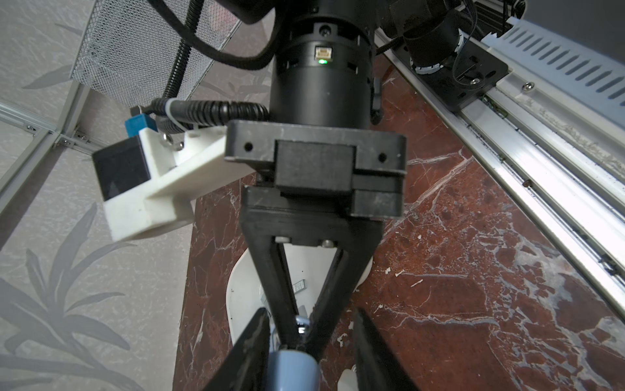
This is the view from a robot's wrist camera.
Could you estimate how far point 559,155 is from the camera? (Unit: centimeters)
21.2 cm

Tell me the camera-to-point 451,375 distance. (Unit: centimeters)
20.8 cm

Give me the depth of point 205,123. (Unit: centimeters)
10.7 cm

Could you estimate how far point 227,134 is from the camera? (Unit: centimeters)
7.6 cm

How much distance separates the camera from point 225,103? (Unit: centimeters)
9.7 cm

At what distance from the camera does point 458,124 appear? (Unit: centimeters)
28.4 cm

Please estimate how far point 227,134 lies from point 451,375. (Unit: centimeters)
27.5 cm

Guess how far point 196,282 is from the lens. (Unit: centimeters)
58.2 cm

